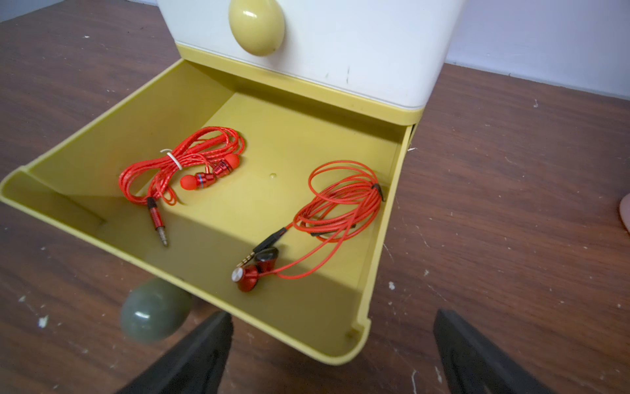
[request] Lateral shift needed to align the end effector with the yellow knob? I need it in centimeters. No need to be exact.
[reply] left 4 cm
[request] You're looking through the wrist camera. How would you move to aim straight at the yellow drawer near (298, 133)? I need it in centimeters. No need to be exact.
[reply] left 3 cm, up 4 cm
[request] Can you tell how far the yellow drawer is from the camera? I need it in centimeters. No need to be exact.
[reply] roughly 23 cm
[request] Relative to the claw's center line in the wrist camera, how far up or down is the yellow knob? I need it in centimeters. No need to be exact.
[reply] up 11 cm
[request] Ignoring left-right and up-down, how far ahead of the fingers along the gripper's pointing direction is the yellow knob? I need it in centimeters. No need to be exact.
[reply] roughly 8 cm
